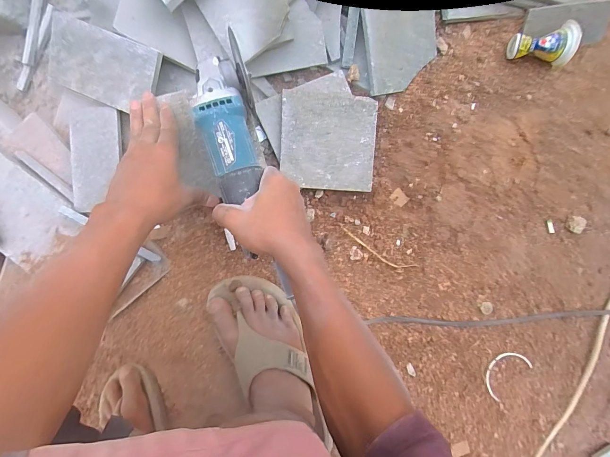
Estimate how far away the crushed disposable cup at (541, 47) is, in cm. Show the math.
Edges: (505, 58), (582, 38)
Physical span: about 14.0 cm
Apparent span = sqrt((582 - 505)^2 + (58 - 38)^2) = 80 px
Focal length: about 320 px
Distance = focal length * physical span / apparent span = 320 * 14.0 / 80 = 56.0 cm
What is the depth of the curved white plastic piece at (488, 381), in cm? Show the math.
Edges: (526, 357), (489, 395)
Physical span: about 8.8 cm
Apparent span = sqrt((526 - 489)^2 + (395 - 357)^2) = 53 px
Distance = focal length * physical span / apparent span = 320 * 8.8 / 53 = 53.1 cm
